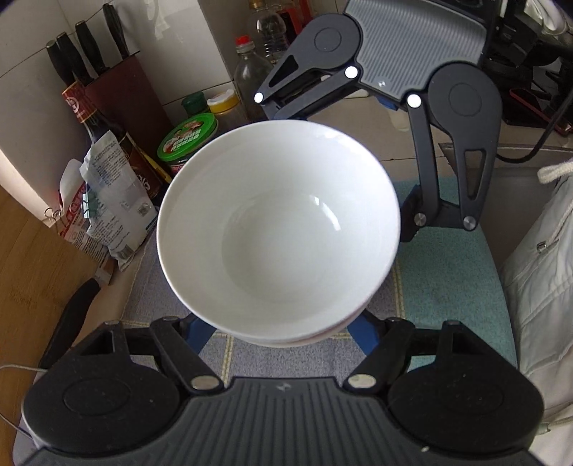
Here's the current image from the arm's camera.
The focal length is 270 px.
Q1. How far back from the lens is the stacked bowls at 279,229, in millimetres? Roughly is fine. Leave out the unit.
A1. 150

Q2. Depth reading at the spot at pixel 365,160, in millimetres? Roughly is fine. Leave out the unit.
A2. 122

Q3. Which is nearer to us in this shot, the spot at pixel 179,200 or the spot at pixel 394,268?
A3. spot at pixel 179,200

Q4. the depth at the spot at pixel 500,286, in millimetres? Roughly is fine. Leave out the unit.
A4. 186

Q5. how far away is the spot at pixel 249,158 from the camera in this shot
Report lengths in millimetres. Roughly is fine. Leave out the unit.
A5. 144

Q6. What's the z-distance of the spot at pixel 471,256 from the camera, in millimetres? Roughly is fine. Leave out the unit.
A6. 214

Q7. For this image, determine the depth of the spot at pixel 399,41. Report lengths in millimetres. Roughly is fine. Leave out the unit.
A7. 102

